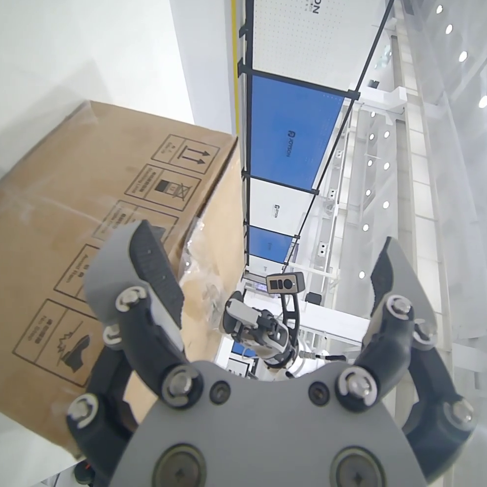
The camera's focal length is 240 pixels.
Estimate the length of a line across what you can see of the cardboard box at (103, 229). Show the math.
True size: about 24.6 cm
Endpoints: (38, 433), (141, 113)
Apparent size = sqrt((141 - 38)^2 + (433 - 113)^2) = 336 px
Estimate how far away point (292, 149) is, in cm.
290.1
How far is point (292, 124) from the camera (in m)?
2.606
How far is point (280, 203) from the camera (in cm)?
382.9
